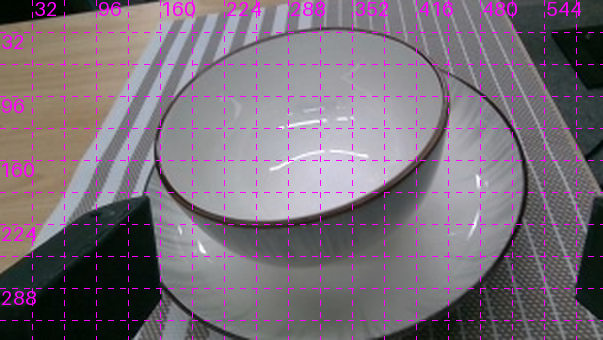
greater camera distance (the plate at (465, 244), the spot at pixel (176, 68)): the spot at pixel (176, 68)
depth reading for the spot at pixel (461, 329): 17 cm
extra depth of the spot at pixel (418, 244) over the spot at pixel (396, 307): 3 cm
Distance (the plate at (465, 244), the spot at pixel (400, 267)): 3 cm
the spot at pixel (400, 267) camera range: 19 cm
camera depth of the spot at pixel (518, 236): 20 cm
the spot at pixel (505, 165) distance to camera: 19 cm
